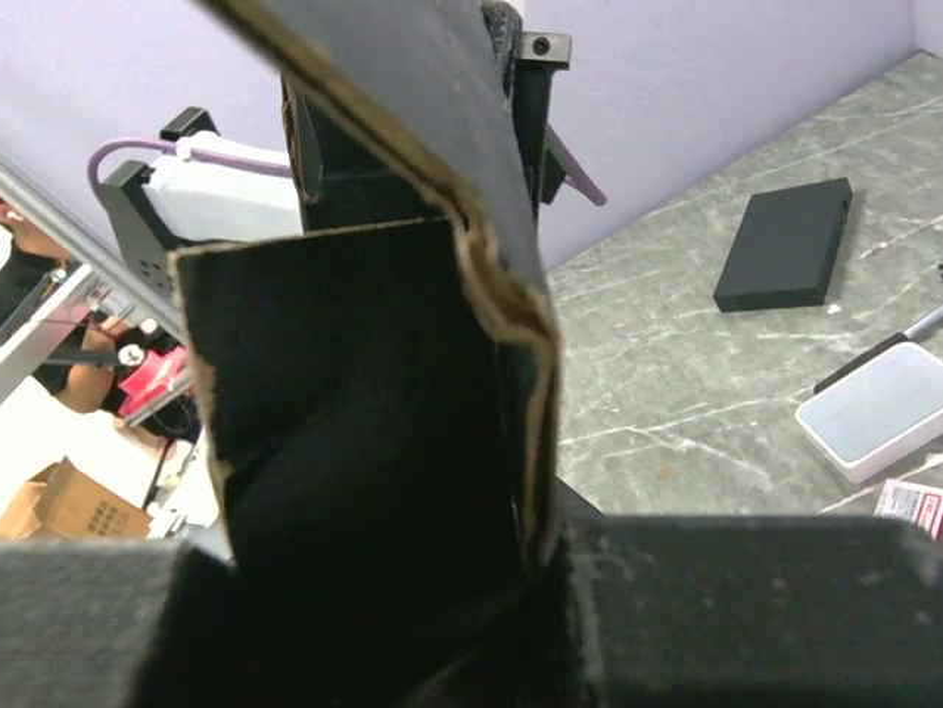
Tell me whether the jaws would still fall short of the box at (914, 502) once pushed 20 centimeters along their axis.
Options: Yes | No
No
L/R offset to the box at (914, 502) from the tips?
Options: left: 28.1 centimeters | right: 28.1 centimeters
right: 28.1 centimeters
